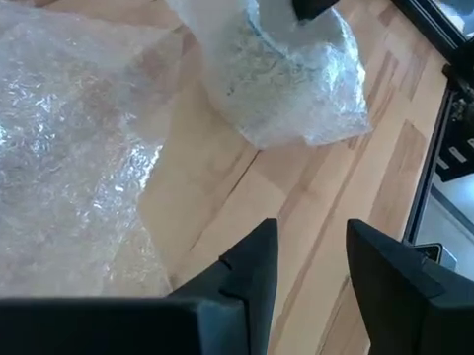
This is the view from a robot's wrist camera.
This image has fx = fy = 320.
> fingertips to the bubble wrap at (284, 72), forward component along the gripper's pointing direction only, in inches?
5.6 inches
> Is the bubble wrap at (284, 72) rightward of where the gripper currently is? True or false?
False
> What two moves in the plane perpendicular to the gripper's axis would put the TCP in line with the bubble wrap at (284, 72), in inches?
Left 0.5 inches, up 2.0 inches
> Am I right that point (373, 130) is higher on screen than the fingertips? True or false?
True
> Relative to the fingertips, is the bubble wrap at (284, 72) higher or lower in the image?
Higher
